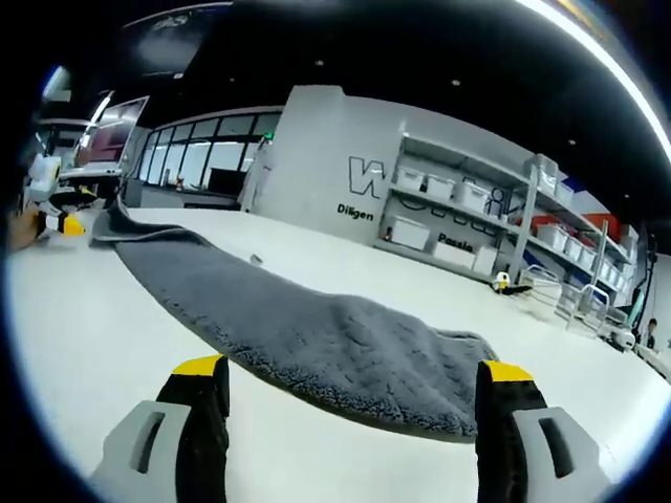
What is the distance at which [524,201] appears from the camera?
2.183m

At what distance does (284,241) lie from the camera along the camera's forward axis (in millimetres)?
621

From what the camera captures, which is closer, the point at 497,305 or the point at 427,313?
the point at 427,313

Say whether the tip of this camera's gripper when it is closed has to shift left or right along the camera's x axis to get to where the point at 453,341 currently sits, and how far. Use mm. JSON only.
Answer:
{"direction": "right", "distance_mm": 112}

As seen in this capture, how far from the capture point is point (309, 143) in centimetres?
257.0

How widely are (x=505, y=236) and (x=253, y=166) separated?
3242 mm

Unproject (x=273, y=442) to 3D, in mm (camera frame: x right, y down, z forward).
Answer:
(-40, 96, 83)

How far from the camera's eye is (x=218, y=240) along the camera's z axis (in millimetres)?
436

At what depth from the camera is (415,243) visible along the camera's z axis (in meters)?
2.230

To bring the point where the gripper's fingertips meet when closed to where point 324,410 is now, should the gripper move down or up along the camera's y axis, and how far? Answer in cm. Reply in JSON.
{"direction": "down", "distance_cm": 3.9}

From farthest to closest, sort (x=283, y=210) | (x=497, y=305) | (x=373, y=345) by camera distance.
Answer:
(x=283, y=210) > (x=497, y=305) > (x=373, y=345)

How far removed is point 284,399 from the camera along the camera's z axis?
0.118 meters

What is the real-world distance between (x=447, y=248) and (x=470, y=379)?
2161 mm

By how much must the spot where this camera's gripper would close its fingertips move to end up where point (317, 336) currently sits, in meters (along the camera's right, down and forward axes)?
(-0.038, 0.009, 0.051)

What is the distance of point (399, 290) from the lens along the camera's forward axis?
1.455ft

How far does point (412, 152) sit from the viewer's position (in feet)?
7.636

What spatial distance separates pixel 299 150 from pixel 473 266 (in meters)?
2.510

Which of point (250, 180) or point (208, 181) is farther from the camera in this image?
point (208, 181)

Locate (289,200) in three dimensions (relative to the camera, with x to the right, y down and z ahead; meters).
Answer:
(-0.756, -0.777, 2.728)

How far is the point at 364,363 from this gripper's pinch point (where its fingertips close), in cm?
3.1

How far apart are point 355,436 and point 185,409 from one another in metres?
0.097

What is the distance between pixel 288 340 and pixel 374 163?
8.963ft

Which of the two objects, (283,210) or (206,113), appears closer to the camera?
(283,210)

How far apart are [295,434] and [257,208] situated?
9.912 feet

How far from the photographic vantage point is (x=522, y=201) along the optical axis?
2.194m

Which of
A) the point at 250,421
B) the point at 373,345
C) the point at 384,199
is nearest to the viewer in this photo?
the point at 250,421

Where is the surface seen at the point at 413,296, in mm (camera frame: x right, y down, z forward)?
(130, 70, 431)
